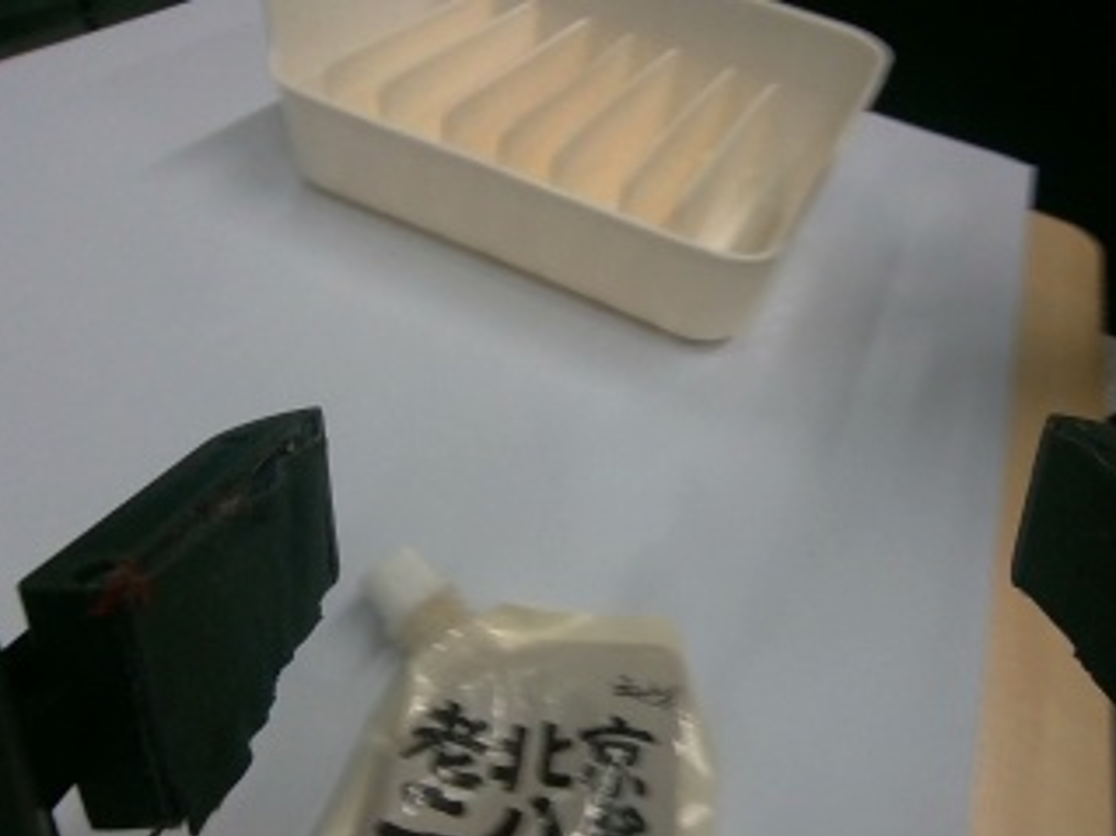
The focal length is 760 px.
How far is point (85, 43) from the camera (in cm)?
40.0
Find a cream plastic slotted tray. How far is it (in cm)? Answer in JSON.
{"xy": [596, 134], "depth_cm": 29.3}
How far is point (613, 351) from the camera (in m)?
0.301
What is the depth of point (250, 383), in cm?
26.2
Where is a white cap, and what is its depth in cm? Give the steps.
Pixel: (400, 585)
Edges: (376, 608), (426, 565)
Size in pixels = sqrt((426 - 376)^2 + (608 - 565)^2) = 66 px
True size: about 1.7 cm
Depth = focal length * true size / size in pixels = 760 * 1.7 / 66 = 19.6 cm
